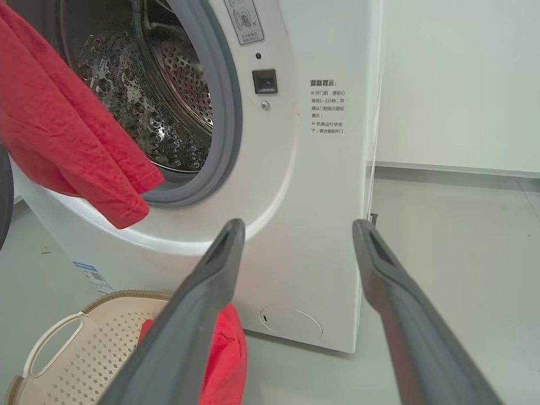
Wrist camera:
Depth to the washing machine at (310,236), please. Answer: Depth: 12.2 in.
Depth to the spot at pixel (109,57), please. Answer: Depth: 21.6 in.
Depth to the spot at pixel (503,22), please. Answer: Depth: 21.3 in.
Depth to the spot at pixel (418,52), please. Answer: Depth: 24.8 in.
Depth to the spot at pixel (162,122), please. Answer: Depth: 25.6 in.
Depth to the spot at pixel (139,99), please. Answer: Depth: 24.5 in.
